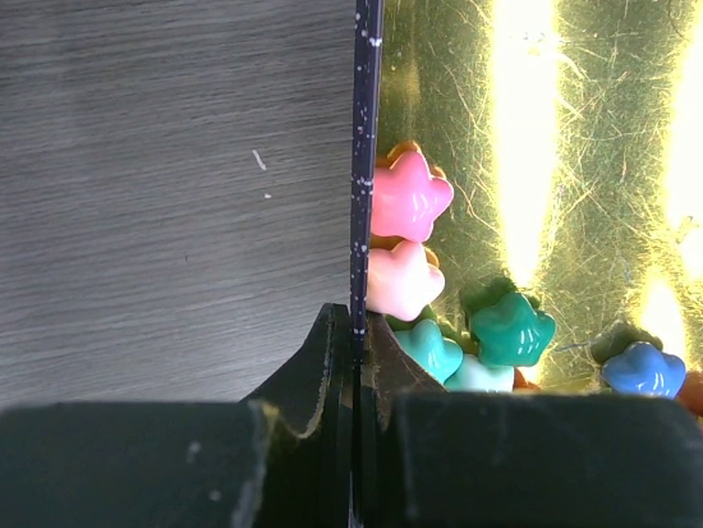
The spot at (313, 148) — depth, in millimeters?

248

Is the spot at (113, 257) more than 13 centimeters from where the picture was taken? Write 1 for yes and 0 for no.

1

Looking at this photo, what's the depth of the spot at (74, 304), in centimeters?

24.4

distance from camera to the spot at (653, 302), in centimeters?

18.2

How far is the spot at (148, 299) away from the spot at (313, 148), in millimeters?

110

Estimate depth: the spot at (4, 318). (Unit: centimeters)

24.0

